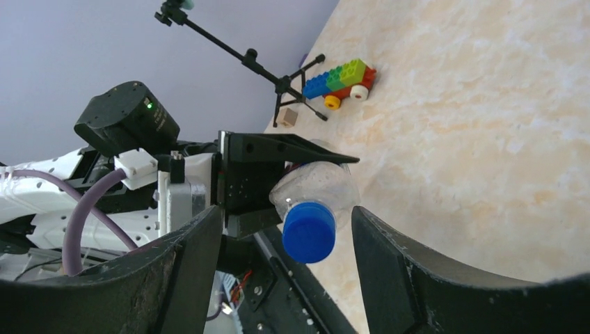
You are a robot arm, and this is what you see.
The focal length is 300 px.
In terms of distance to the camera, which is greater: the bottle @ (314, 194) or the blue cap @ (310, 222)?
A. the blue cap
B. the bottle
B
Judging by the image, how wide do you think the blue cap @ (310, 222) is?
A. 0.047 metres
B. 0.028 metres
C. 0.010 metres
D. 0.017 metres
B
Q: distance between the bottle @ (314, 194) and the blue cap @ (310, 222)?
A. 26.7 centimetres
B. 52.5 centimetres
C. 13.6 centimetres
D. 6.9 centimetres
D
